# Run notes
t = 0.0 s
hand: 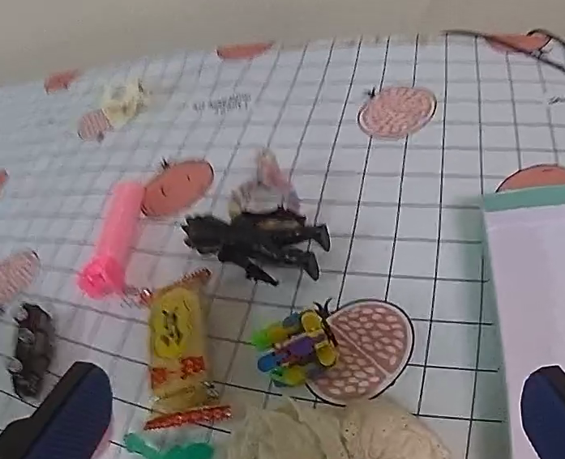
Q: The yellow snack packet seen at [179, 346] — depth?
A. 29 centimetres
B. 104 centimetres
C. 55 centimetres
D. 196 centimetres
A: A
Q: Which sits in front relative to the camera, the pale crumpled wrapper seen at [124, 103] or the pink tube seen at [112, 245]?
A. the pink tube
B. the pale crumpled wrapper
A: A
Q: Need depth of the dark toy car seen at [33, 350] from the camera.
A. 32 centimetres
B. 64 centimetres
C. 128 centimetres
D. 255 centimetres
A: A
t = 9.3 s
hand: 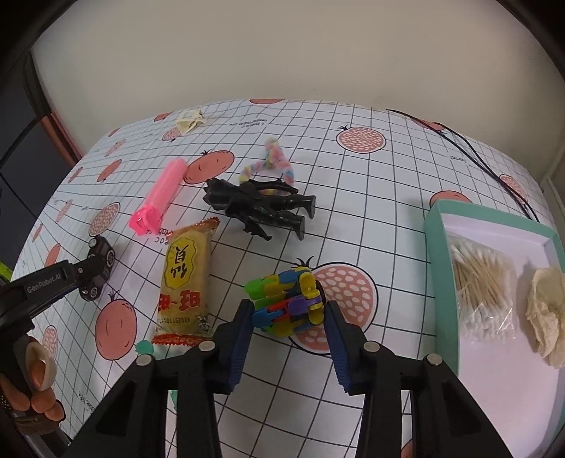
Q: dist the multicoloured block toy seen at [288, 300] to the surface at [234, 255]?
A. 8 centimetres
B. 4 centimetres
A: A
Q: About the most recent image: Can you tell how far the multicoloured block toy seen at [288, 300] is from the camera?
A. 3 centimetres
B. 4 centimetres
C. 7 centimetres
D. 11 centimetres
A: D
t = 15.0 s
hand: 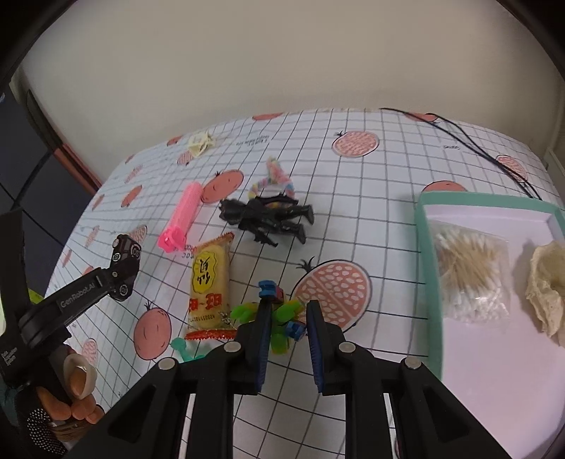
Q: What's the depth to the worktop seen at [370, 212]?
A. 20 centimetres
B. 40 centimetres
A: A
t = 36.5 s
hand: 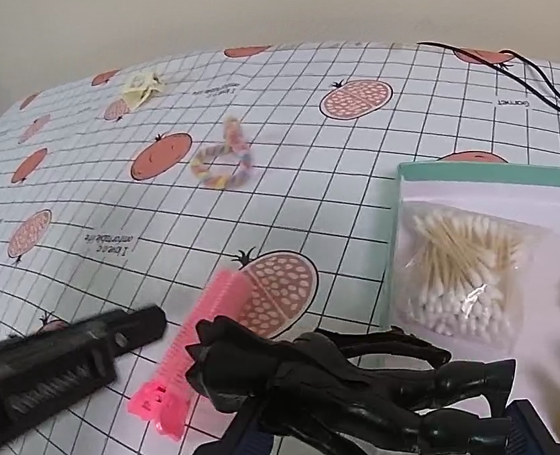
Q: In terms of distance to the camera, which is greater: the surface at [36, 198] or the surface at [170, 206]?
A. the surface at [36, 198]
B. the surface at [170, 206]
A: A
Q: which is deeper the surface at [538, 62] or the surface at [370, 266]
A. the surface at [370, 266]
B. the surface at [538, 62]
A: B
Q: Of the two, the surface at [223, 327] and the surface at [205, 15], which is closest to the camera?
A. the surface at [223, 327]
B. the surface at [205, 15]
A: A
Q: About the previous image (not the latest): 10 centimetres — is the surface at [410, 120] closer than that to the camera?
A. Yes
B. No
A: B
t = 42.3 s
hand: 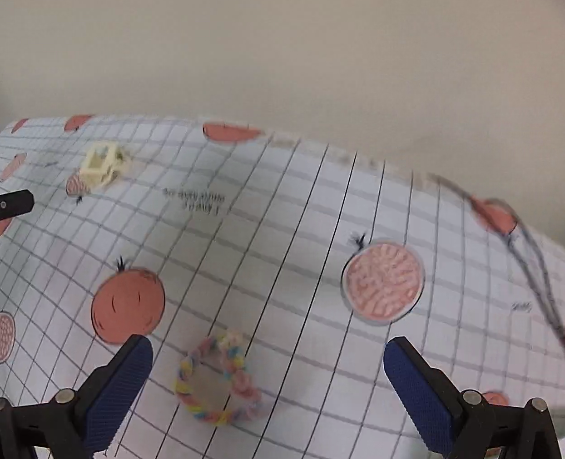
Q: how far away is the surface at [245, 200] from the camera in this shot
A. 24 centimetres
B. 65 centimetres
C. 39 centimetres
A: A
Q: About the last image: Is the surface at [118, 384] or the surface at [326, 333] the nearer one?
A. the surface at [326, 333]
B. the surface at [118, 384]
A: B
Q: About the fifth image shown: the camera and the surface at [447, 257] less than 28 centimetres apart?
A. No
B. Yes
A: B
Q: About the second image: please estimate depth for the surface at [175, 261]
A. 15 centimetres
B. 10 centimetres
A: A
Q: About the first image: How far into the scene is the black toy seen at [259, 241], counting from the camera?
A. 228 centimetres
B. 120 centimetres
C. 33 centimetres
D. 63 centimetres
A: C
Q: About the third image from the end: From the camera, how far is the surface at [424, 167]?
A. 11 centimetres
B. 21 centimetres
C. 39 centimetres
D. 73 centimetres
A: B
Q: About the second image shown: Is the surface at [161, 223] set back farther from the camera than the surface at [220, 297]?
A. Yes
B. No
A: A
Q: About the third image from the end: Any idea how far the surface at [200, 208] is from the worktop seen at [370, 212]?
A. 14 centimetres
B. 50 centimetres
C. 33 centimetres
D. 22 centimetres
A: D
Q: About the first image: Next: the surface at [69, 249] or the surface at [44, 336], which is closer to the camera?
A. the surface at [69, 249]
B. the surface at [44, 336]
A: B
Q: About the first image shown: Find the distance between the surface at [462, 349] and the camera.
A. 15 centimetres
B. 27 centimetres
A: B
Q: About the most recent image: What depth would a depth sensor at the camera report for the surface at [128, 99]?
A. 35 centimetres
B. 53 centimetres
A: A
